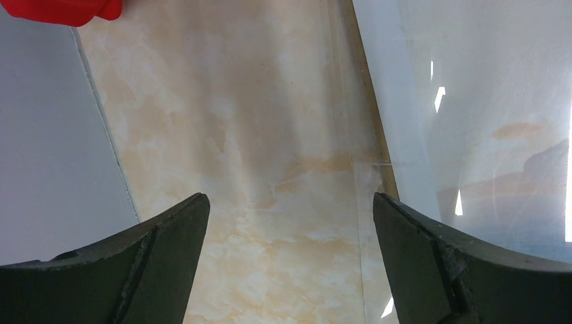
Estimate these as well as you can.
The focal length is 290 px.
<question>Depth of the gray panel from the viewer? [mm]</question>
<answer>Approx. 220 millimetres</answer>
